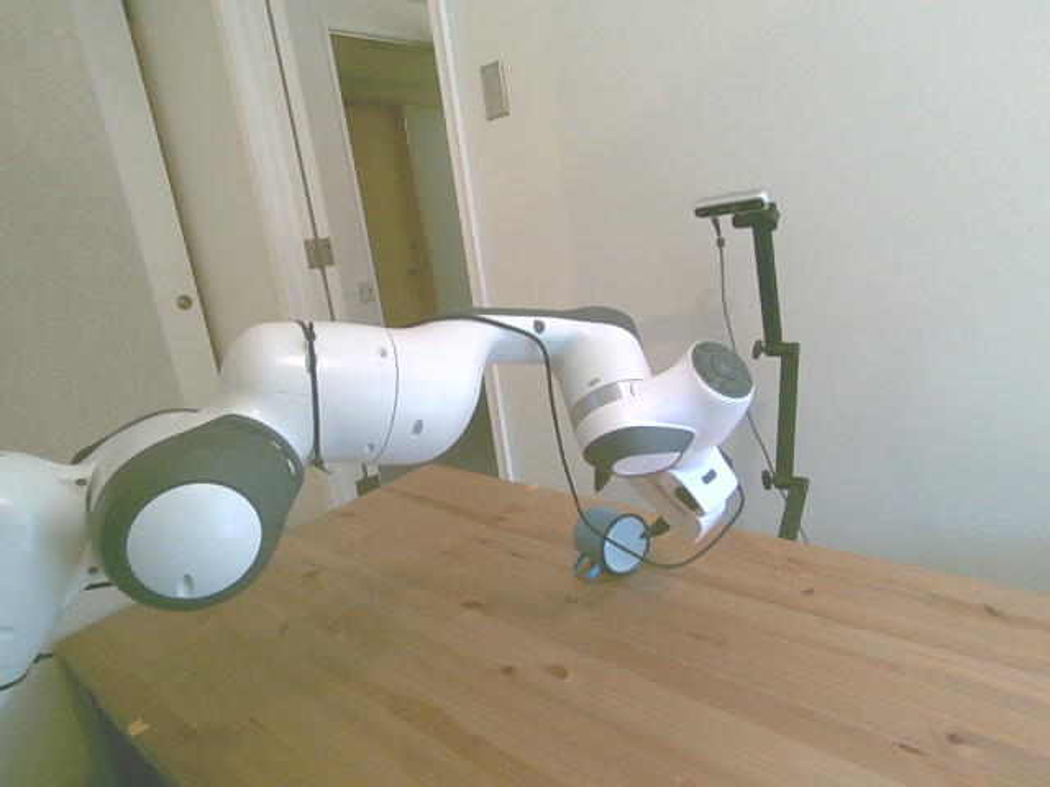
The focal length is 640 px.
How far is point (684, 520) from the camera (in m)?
0.76
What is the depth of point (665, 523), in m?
0.81
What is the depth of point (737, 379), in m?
0.60
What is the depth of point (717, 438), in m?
0.65
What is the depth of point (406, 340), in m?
0.47
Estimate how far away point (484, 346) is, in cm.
53.5
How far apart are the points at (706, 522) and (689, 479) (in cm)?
5.8
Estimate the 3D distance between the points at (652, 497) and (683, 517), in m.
0.05
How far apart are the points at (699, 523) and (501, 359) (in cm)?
30.2
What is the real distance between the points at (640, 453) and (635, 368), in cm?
8.7
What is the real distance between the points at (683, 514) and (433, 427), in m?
0.40
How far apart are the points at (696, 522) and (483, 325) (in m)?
0.36
